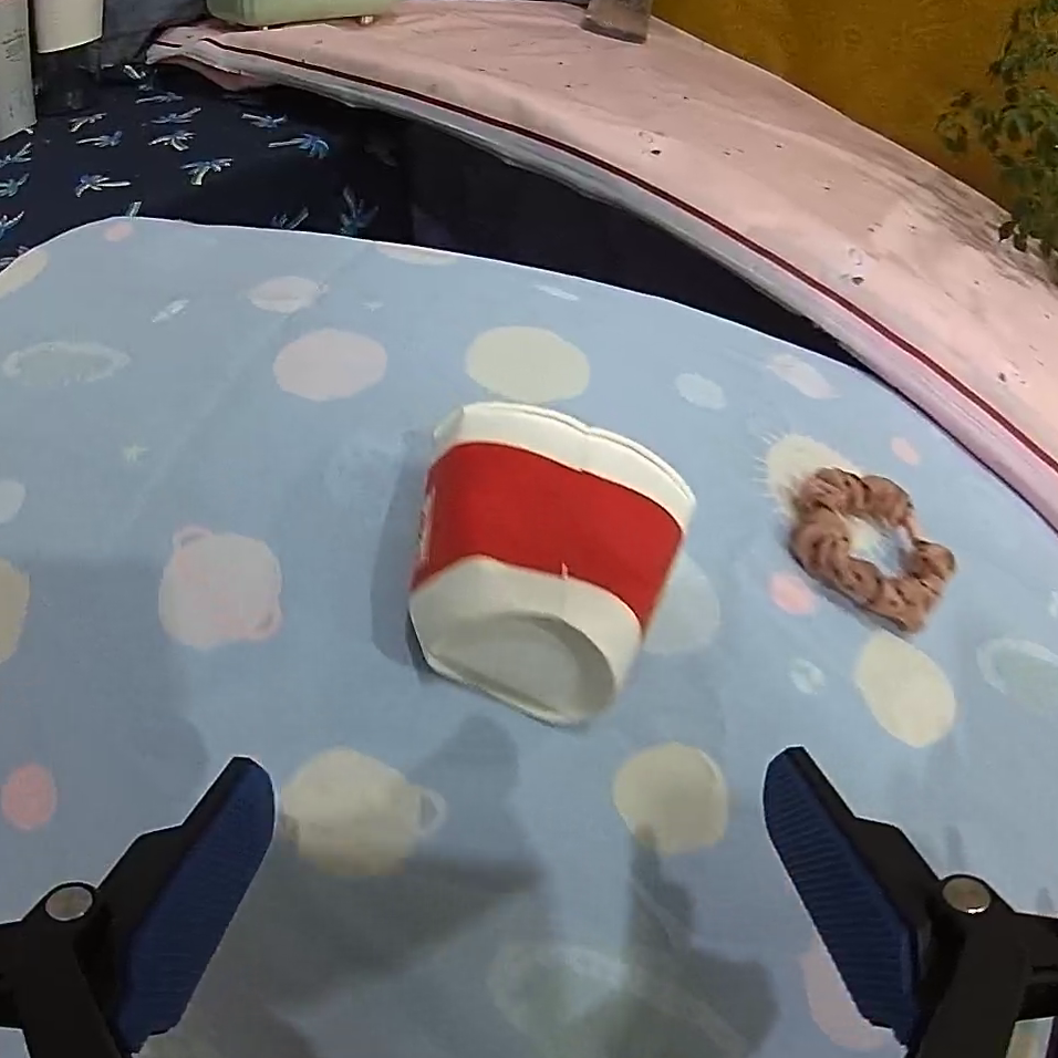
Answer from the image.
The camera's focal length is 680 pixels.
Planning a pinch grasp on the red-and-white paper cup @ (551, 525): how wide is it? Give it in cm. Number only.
6.7

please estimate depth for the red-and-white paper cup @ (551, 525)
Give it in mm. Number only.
182

